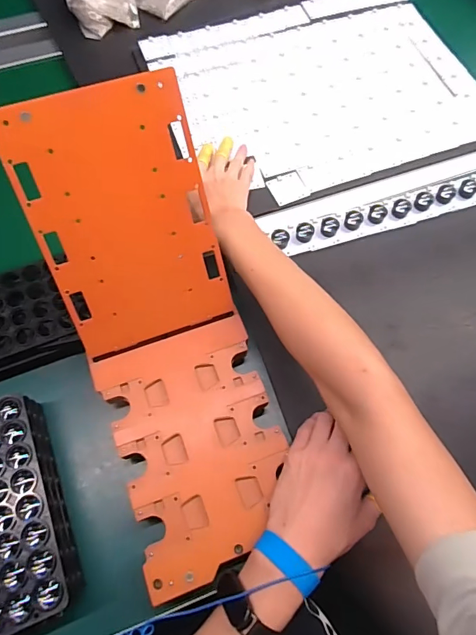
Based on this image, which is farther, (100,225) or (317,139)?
(317,139)

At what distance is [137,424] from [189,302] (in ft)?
0.44

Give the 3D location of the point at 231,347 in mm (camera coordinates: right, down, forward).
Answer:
(-8, 32, 452)

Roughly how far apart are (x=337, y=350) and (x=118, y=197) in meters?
0.24

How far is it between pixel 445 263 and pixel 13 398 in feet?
1.68

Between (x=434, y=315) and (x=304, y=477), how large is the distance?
260mm

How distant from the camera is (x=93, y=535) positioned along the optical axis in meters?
0.41

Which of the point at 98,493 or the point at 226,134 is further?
the point at 226,134

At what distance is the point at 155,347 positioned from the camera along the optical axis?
0.45m

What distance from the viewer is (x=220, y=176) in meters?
0.53

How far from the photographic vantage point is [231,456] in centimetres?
40.9

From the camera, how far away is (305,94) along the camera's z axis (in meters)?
0.64

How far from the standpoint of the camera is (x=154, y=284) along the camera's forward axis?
1.380ft

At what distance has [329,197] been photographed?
22.65 inches

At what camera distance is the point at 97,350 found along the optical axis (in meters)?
0.43

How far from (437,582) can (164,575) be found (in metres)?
0.22

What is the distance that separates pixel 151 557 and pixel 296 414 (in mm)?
199

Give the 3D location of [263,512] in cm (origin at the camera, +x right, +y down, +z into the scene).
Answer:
(2.4, 18.1, 38.8)

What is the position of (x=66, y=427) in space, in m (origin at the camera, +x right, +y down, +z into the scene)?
(-0.189, 0.121, 0.455)

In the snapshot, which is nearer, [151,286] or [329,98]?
[151,286]

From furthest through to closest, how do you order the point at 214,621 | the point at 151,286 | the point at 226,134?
the point at 226,134 → the point at 151,286 → the point at 214,621

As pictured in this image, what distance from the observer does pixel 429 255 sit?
0.53 meters

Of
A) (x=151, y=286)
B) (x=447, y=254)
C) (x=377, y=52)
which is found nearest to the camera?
(x=151, y=286)
